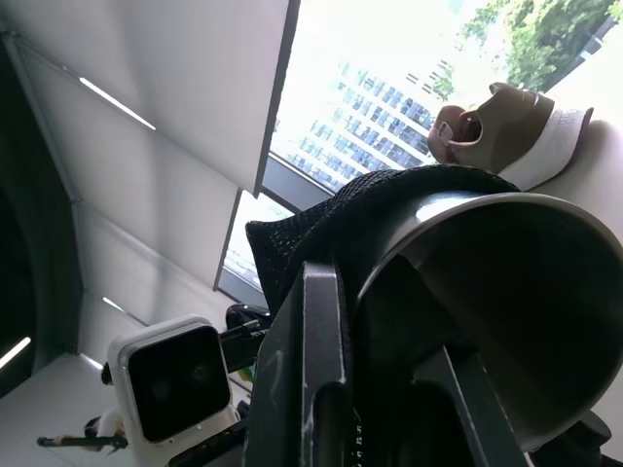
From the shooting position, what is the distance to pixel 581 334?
0.091 m

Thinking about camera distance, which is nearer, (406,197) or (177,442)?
(406,197)

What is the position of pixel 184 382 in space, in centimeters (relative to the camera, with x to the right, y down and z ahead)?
(-5.5, 6.8, 17.3)

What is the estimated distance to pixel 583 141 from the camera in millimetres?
470

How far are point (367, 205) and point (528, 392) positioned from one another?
0.222 feet

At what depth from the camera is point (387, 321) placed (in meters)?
0.066

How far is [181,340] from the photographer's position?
0.572 ft

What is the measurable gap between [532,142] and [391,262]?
49.8 centimetres

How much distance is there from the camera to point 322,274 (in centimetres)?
7.3

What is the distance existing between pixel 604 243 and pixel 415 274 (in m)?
0.039

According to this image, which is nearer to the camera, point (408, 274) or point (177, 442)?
point (408, 274)

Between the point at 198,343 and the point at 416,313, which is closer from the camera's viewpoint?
the point at 416,313

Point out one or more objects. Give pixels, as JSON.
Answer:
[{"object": "metal cup", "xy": [487, 310]}]

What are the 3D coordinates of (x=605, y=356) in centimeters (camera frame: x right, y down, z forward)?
(6.8, 2.8, 8.6)

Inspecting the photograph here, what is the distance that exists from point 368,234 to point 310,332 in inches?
1.26

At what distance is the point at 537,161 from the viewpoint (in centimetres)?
47.2

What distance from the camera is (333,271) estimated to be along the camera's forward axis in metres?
0.076

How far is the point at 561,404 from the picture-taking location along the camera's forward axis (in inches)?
3.73
